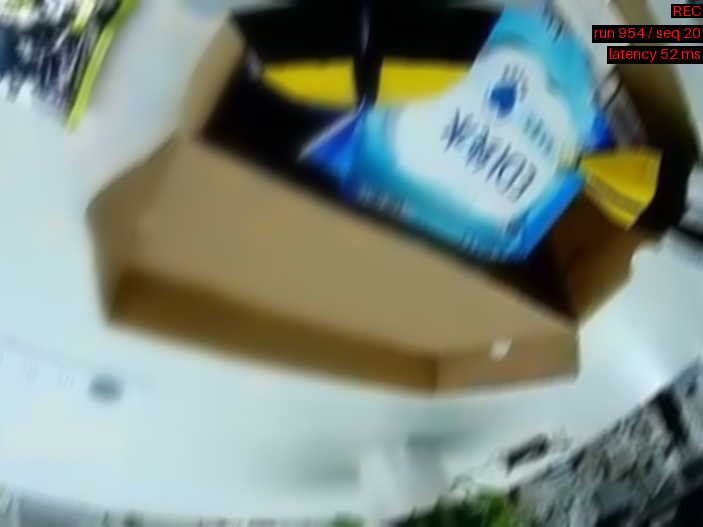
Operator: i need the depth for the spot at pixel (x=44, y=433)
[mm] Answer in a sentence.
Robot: The spot at pixel (x=44, y=433) is at a depth of 369 millimetres.
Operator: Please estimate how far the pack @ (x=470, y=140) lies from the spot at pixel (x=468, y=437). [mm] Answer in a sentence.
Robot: A straight line from the pack @ (x=470, y=140) to the spot at pixel (x=468, y=437) would be 669 millimetres long.
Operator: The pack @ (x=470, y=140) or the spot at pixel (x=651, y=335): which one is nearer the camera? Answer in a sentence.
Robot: Between the pack @ (x=470, y=140) and the spot at pixel (x=651, y=335), the one closer to the camera is the pack @ (x=470, y=140).
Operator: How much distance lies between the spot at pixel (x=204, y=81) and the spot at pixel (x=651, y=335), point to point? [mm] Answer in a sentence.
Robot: The spot at pixel (x=204, y=81) and the spot at pixel (x=651, y=335) are 855 millimetres apart.
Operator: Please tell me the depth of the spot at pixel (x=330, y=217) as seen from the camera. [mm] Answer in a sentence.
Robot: Seen from the camera, the spot at pixel (x=330, y=217) lies at a depth of 156 millimetres.
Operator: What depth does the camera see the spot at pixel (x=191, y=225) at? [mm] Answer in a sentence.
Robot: The z-distance from the camera to the spot at pixel (x=191, y=225) is 171 millimetres.
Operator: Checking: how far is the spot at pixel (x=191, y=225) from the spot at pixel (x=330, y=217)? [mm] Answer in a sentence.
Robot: Measured in 3D, the distance from the spot at pixel (x=191, y=225) to the spot at pixel (x=330, y=217) is 67 millimetres.
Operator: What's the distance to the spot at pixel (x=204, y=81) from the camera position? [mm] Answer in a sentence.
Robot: Along the camera's viewing axis, the spot at pixel (x=204, y=81) is 108 millimetres out.
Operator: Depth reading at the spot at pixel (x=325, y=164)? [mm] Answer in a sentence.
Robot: The picture puts the spot at pixel (x=325, y=164) at a depth of 146 millimetres.
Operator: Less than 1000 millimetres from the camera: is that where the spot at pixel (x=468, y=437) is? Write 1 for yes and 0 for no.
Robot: 1
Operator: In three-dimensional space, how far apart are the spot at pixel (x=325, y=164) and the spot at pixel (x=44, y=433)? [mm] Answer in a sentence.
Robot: The 3D distance between the spot at pixel (x=325, y=164) and the spot at pixel (x=44, y=433) comes to 521 millimetres.
